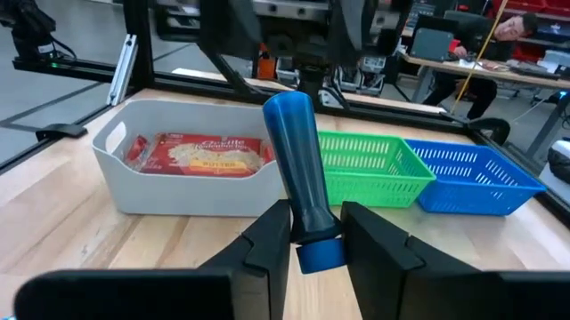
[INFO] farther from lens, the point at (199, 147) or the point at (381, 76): the point at (381, 76)
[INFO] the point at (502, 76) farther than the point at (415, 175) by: 157.9 cm
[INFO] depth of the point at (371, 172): 44.2 cm
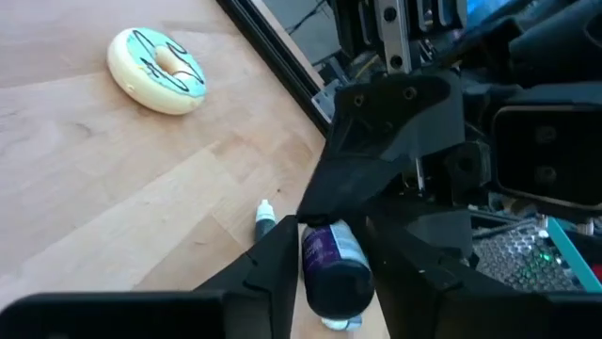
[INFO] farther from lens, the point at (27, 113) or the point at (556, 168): the point at (27, 113)
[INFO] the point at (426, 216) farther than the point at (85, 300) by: 9.9 cm
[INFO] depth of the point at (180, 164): 25.1 cm
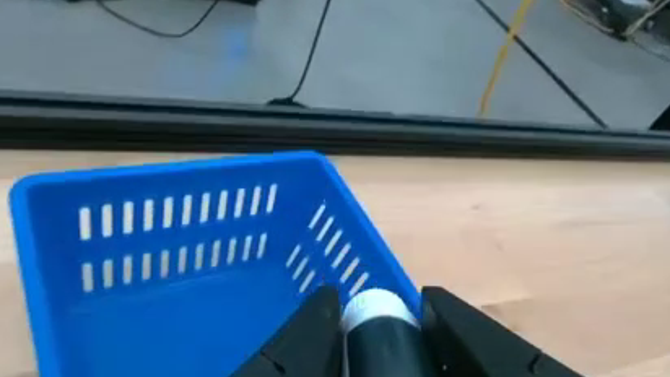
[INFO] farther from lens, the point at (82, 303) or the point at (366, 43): the point at (366, 43)
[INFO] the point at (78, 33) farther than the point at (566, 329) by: 151.8 cm
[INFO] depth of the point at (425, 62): 243.2 cm
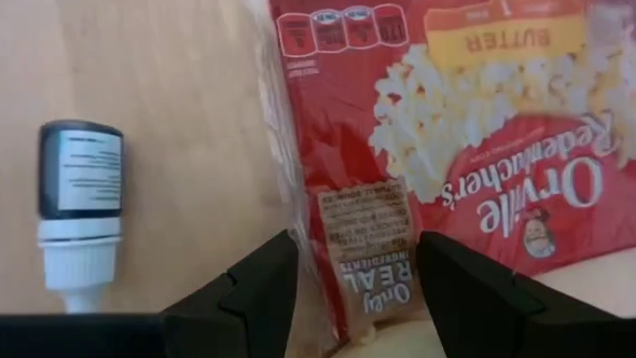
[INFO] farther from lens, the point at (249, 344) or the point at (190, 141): the point at (190, 141)
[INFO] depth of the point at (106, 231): 9.4 cm
